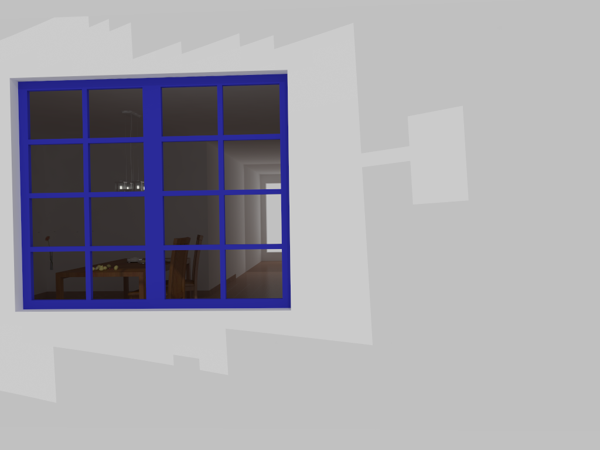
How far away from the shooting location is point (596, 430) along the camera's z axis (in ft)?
9.91

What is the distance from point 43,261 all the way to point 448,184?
7435 mm

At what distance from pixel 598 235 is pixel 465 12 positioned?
1501 millimetres

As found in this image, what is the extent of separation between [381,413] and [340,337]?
508 mm

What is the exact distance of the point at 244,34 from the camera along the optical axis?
10.1 feet

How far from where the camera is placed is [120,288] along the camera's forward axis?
27.8ft

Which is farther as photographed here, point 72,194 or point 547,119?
point 72,194

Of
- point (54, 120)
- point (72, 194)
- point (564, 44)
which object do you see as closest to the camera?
point (564, 44)

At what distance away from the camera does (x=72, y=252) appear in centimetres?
851

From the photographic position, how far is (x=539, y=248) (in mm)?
3018

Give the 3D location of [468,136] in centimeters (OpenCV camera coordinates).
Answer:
(98, -52, 303)

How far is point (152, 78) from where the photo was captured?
10.5ft

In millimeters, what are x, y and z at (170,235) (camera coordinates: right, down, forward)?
(-2101, 175, 8412)

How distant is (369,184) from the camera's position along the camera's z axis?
307 cm

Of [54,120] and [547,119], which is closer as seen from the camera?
[547,119]

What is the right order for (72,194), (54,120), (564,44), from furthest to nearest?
(54,120)
(72,194)
(564,44)

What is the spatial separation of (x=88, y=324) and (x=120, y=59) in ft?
5.31

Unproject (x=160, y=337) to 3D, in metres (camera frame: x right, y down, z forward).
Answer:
(-0.85, 0.68, 3.15)

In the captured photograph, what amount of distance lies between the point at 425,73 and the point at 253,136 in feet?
3.56

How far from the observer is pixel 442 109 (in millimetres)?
3035

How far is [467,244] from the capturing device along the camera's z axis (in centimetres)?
304

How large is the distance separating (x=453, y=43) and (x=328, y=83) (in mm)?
758

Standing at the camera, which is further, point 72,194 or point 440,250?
point 72,194
